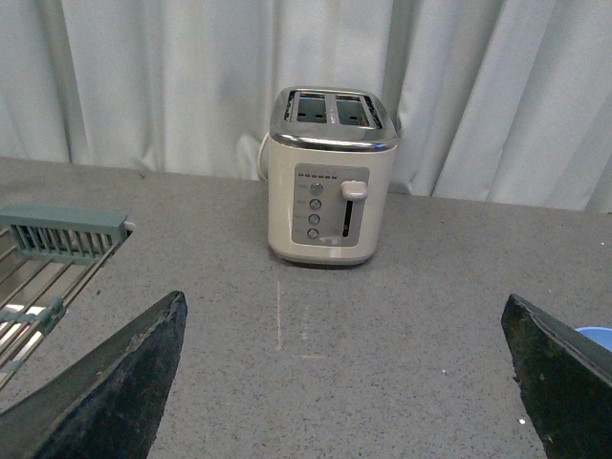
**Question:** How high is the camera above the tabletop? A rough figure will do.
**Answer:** It's 32cm up.

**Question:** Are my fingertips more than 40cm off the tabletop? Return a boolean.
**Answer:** False

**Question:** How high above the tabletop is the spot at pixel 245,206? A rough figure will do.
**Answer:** It's 0cm up.

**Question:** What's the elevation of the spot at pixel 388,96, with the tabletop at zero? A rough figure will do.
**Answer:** Its height is 18cm.

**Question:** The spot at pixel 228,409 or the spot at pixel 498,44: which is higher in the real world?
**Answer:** It's the spot at pixel 498,44.

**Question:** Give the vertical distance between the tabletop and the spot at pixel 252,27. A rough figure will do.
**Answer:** It's 27cm up.

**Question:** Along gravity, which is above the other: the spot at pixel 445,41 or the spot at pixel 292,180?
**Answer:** The spot at pixel 445,41 is higher.

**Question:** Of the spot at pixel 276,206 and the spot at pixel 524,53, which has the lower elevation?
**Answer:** The spot at pixel 276,206 is lower.

